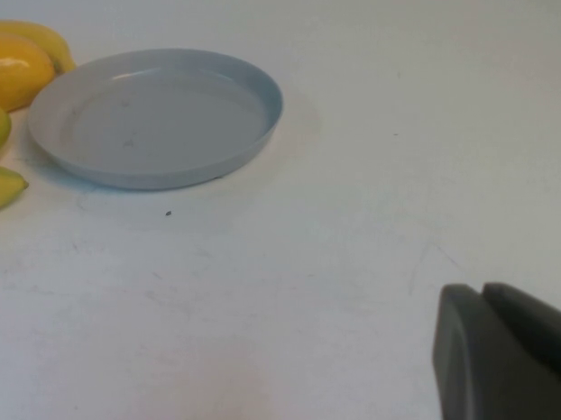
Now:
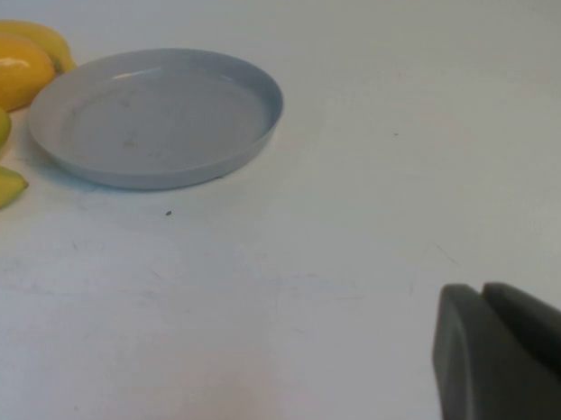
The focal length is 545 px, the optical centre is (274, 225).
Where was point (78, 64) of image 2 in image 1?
[77, 64]
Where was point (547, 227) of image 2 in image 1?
[546, 227]
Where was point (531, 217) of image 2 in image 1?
[530, 217]
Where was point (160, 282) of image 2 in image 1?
[161, 282]
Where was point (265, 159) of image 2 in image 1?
[265, 160]
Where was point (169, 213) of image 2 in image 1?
[169, 213]
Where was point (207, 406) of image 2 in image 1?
[208, 406]
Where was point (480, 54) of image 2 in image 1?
[479, 54]
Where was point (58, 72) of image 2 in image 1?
[57, 72]
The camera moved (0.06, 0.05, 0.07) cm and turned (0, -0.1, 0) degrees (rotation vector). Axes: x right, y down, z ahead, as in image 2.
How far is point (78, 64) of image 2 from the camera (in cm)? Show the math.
In image 1: (77, 64)
Lens distortion: small
Without the rotation = (77, 64) rotated by (0, 0.1, 0) degrees = (78, 64)
Disparity in x = 78 - 78 = 0 px, too small to triangulate
Estimated depth: about 52.2 cm
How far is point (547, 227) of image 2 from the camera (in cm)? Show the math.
In image 1: (546, 227)
Lens distortion: small
Without the rotation = (546, 227) rotated by (0, 0.1, 0) degrees = (547, 227)
Disparity in x = 547 - 547 = 0 px, too small to triangulate
Estimated depth: about 35.6 cm
